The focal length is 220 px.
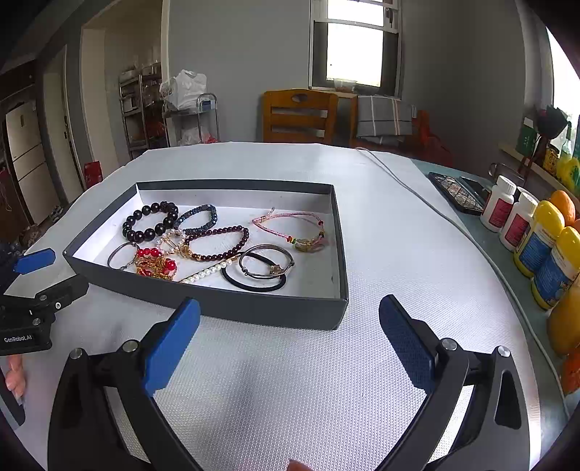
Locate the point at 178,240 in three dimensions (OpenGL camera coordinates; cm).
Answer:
(-12.5, -0.3, -23.6)

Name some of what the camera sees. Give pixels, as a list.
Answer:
- purple bead bracelet (218, 243)
- black hair tie (254, 283)
- pink cord bracelet (290, 226)

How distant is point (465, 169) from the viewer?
799 mm

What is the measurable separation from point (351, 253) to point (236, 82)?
4.211 ft

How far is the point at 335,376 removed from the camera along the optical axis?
0.13m

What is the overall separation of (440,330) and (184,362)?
21.1 cm

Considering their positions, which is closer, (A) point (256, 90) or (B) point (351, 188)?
(B) point (351, 188)

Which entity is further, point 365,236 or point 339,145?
point 339,145

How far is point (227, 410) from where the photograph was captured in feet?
0.35

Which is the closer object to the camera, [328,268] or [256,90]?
[328,268]

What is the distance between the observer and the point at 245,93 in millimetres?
1090

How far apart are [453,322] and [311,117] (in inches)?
46.03

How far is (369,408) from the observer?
0.354 feet

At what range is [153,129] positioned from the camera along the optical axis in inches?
75.61

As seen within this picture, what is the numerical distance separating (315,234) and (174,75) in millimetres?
1509

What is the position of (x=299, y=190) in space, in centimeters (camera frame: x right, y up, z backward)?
(1.5, 5.9, -27.2)

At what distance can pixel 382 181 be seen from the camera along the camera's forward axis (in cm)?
37.9

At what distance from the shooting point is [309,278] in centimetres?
19.9
